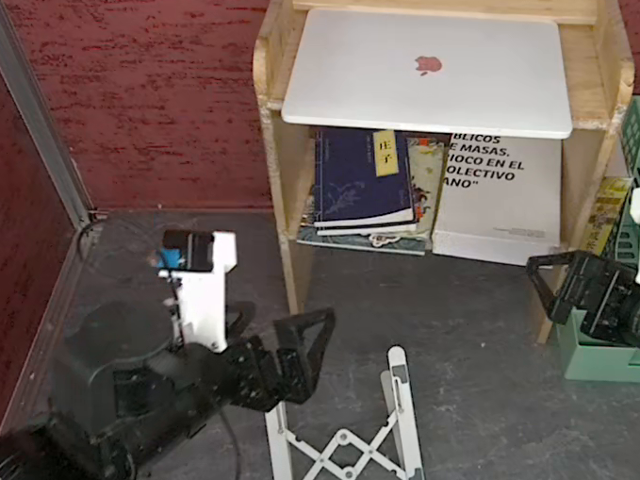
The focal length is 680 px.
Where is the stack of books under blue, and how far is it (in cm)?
(374, 190), 92.3 cm
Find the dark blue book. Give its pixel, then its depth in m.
(362, 174), 0.950 m
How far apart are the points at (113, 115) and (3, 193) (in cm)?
21.0
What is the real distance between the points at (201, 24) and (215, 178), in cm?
30.6
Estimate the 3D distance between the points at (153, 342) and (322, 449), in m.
0.495
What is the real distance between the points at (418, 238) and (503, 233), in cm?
11.2
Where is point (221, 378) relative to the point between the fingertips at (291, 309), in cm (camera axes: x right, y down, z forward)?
-4.0, 4.7, -9.9
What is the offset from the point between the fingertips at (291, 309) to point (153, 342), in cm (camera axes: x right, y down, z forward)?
-6.0, 1.1, -19.5
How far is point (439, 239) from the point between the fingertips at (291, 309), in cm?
32.2
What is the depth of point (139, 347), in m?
0.414
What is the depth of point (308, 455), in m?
0.880
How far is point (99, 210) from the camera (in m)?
1.254
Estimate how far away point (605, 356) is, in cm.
97.7
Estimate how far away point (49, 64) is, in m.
1.037
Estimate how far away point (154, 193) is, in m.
1.230
